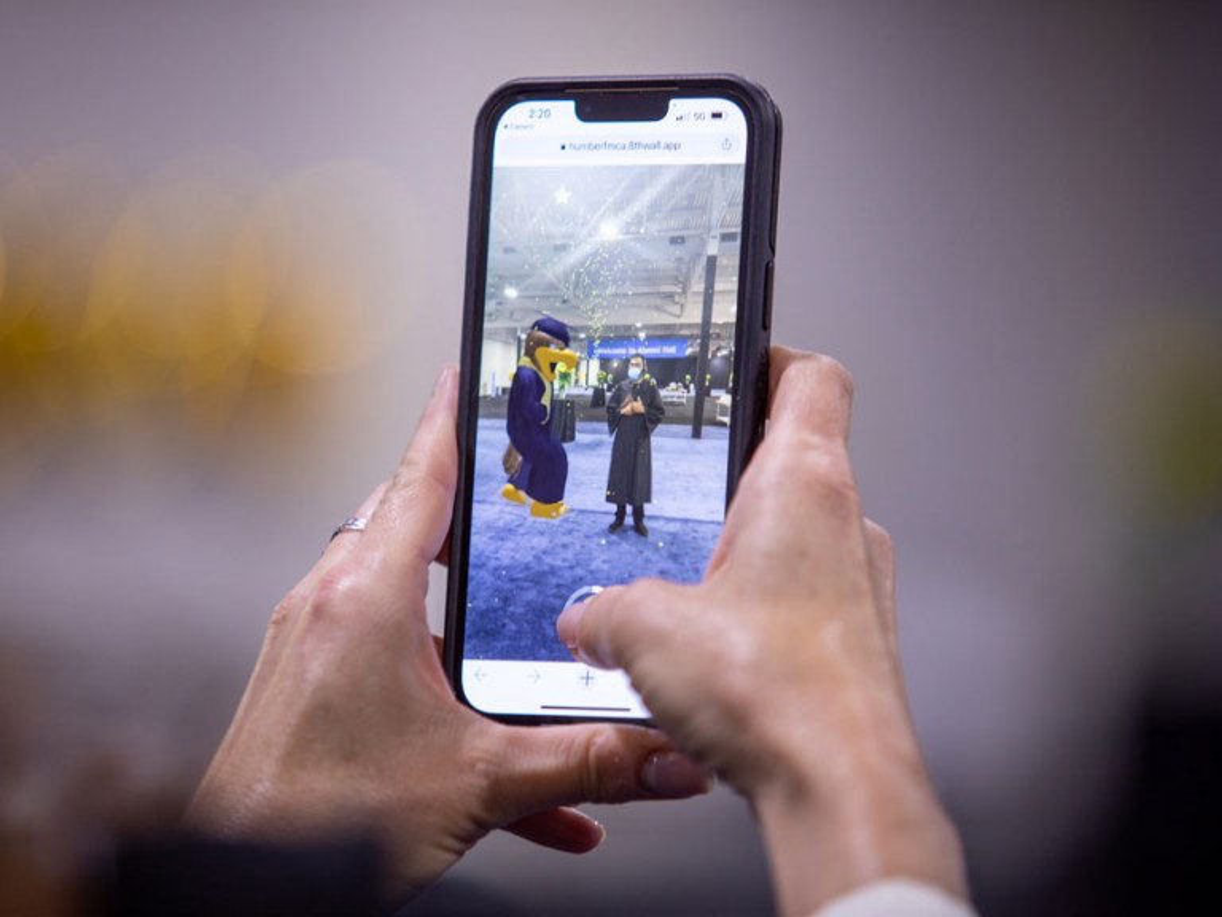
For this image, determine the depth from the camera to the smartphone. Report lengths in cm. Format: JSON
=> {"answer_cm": 33.7}
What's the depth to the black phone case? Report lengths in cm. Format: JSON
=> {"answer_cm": 30.7}
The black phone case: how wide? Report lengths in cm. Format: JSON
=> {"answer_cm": 7.4}
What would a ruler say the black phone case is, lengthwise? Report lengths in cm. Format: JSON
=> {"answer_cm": 15.1}
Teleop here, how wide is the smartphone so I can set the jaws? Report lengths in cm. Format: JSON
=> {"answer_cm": 7.1}
